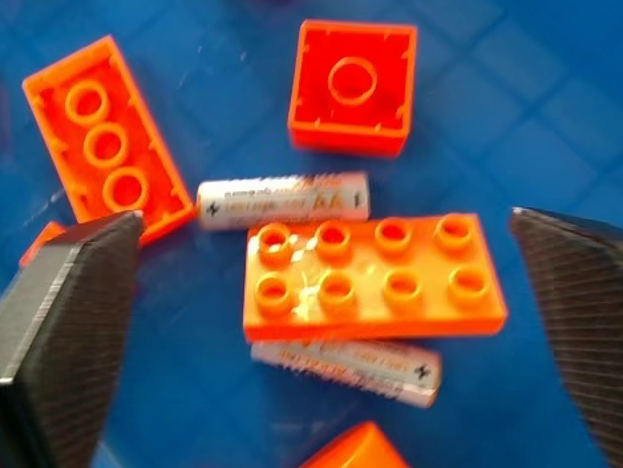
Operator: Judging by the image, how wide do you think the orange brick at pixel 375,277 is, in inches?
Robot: 1.1 in.
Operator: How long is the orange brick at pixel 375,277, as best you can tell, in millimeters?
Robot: 58 mm.
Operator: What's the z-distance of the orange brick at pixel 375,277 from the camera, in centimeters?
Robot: 12.4 cm.
